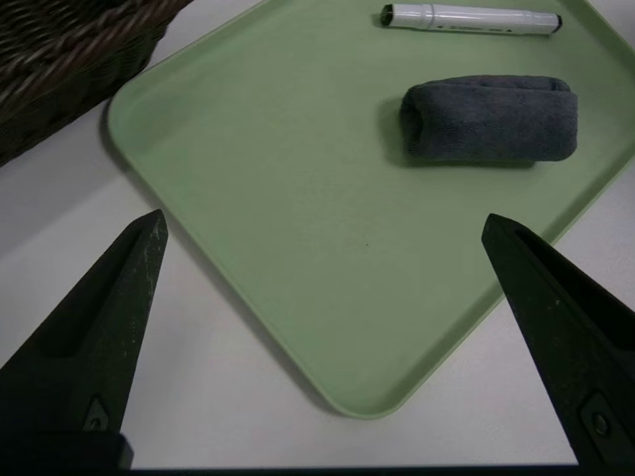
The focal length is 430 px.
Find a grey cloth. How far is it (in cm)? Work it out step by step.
Location: (474, 118)
Opposite edges: (400, 117), (577, 119)
Size in pixels = √((577 - 400)² + (119 - 117)²) = 177 px
Real size ≈ 11.6 cm
Depth = focal length × real size / size in pixels = 430 × 11.6 / 177 = 28.2 cm
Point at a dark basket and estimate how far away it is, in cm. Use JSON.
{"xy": [80, 45], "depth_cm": 18.3}
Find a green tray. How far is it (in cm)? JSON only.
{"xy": [336, 227], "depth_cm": 28.6}
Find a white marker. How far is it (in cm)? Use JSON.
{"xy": [480, 24], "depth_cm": 33.0}
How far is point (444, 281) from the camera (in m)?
0.289
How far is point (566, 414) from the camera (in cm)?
8.7
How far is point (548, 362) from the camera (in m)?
0.093
